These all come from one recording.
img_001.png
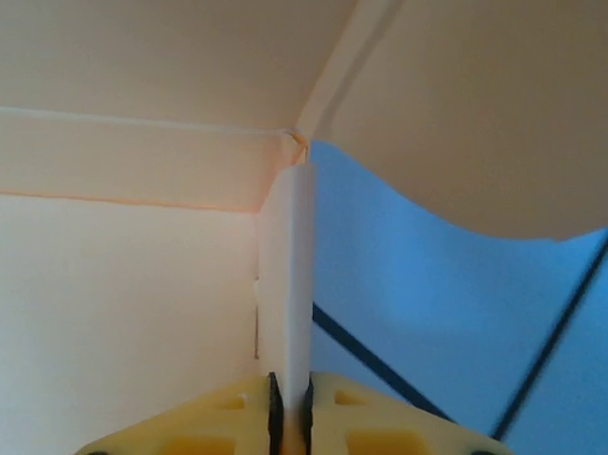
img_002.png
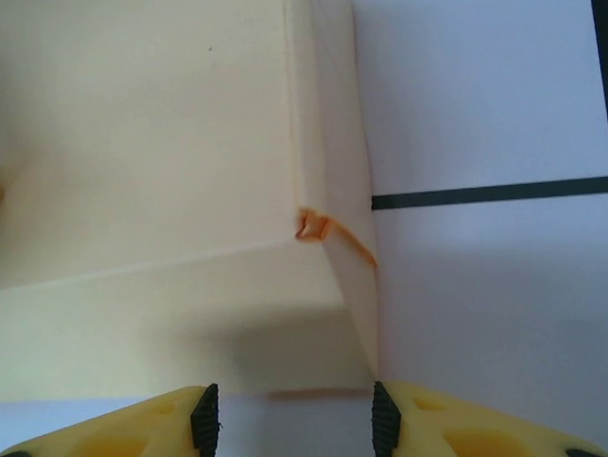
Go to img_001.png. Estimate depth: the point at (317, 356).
12 cm
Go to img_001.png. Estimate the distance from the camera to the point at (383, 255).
13 cm
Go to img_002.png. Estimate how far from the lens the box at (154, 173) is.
9 cm
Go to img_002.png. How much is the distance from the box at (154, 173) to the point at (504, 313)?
8 cm
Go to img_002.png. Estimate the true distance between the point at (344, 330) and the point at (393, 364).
2 cm
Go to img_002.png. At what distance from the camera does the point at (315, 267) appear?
8 cm
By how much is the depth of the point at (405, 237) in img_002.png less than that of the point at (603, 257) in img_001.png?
4 cm
